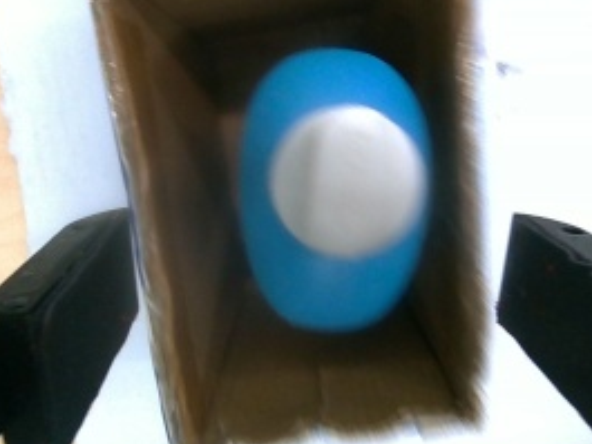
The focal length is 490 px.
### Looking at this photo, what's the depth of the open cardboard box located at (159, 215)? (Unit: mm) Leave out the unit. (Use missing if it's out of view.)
142

